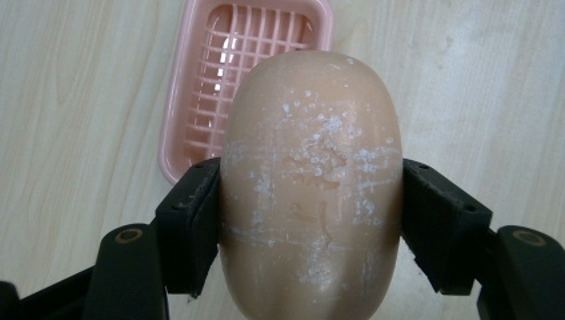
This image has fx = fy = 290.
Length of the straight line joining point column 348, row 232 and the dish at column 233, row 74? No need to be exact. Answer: about 133 mm
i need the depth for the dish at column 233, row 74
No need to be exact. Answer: about 177 mm
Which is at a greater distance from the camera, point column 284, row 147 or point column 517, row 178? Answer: point column 517, row 178
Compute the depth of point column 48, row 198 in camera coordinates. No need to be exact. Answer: about 201 mm
